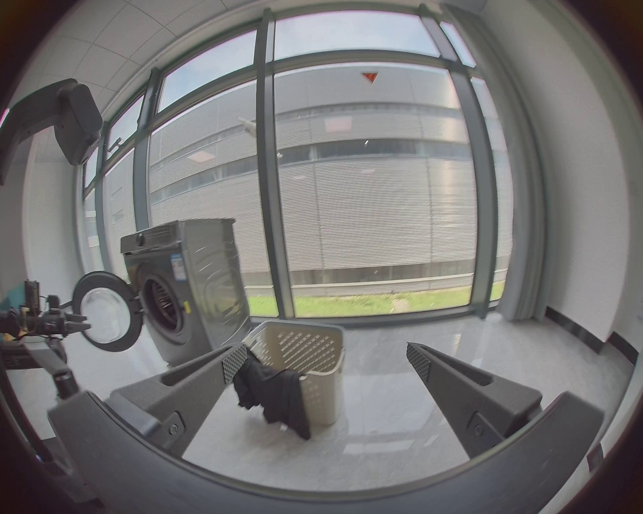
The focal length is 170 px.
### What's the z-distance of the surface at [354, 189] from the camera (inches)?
41.8

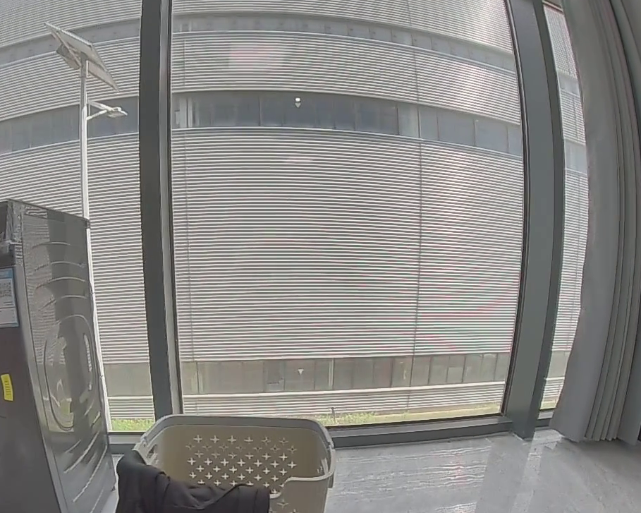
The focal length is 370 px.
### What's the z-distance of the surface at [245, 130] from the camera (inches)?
50.3

